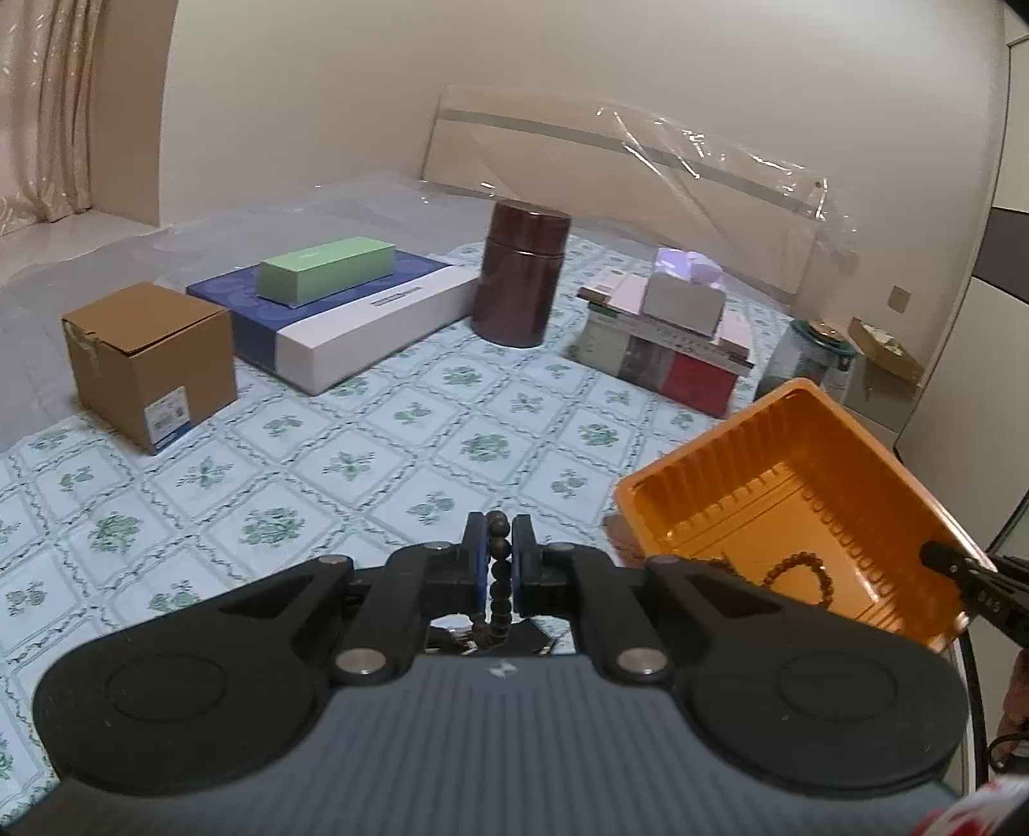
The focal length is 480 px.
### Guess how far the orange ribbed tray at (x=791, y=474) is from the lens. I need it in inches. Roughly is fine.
15 in

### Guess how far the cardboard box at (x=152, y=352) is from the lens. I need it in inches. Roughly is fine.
12 in

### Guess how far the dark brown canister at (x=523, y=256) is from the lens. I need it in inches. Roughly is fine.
24 in

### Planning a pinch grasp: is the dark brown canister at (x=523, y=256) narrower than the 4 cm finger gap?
No

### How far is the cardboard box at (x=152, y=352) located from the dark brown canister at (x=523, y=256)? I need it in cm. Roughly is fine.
45 cm

